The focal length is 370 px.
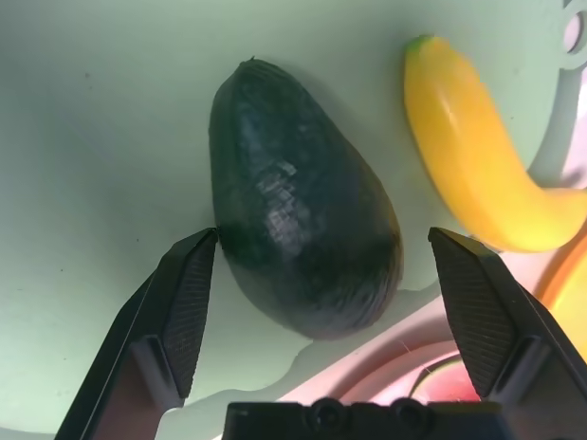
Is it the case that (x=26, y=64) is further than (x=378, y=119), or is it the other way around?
(x=378, y=119)

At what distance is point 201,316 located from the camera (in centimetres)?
10.7

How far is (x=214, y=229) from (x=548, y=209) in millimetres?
154

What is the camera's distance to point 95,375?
6.9 centimetres

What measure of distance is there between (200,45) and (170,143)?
1.36 inches

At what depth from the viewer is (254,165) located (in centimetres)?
10.8

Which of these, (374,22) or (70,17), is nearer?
(70,17)

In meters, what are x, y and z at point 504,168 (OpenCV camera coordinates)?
(0.089, -0.022, 0.157)

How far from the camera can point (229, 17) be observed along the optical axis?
125mm

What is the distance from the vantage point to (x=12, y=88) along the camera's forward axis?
110 mm

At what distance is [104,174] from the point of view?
0.418 ft

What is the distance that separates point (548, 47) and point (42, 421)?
0.283 metres

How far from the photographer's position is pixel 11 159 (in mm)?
116

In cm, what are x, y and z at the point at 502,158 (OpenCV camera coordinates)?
(8.7, -2.6, 15.5)

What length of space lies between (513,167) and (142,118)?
150 mm

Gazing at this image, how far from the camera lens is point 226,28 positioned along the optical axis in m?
0.126

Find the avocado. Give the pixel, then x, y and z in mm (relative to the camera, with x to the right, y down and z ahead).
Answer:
(298, 242), at (1, 6, 105)
